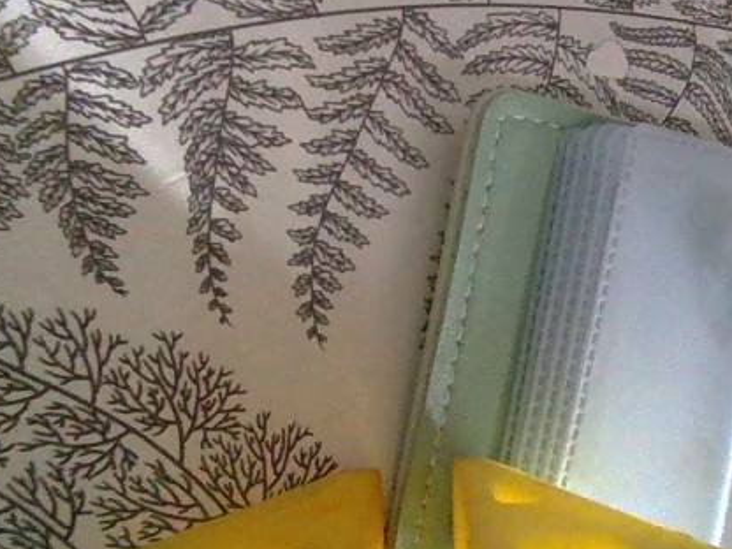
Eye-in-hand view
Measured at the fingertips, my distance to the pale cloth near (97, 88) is 66 mm.
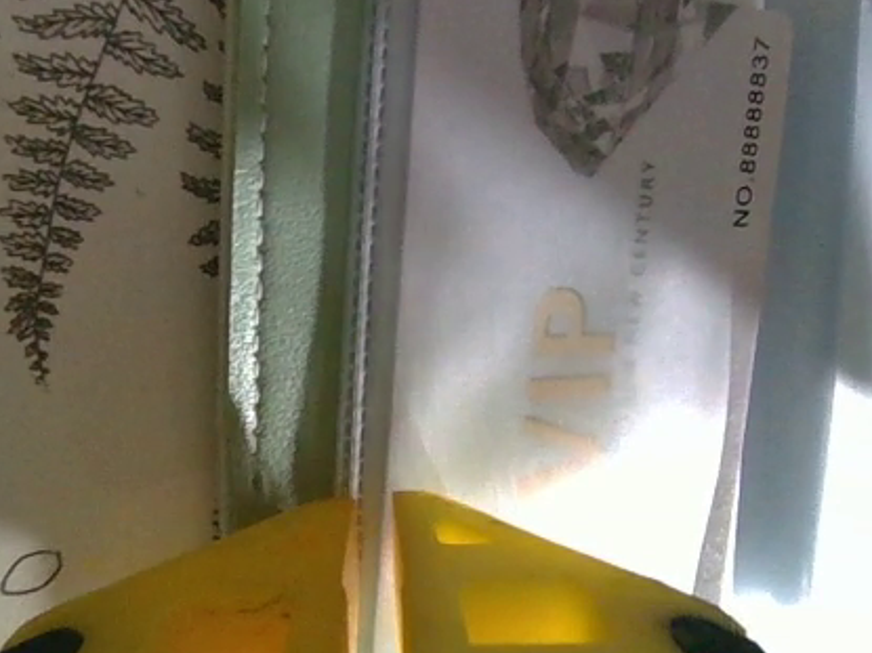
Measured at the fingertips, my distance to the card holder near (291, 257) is 34 mm.
